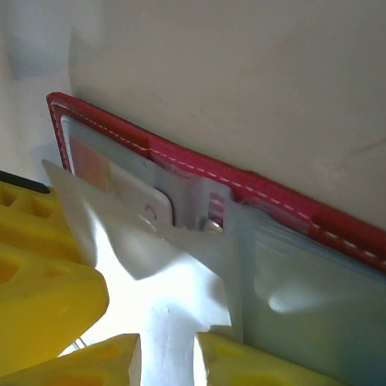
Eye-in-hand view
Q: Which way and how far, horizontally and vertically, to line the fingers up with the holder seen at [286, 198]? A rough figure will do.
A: Right: 2 centimetres / up: 5 centimetres
